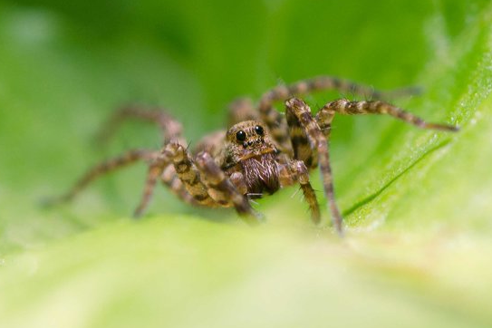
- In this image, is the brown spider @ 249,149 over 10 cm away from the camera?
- no
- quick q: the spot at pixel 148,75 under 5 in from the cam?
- yes
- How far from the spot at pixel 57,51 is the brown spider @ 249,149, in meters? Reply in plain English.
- The distance separating the brown spider @ 249,149 and the spot at pixel 57,51 is roughly 0.008 m.
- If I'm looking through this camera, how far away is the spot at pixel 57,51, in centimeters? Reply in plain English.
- Seen from the camera, the spot at pixel 57,51 lies at a depth of 5.8 cm.
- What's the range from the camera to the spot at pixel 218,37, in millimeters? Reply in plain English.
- In camera coordinates, the spot at pixel 218,37 has a depth of 55 mm.
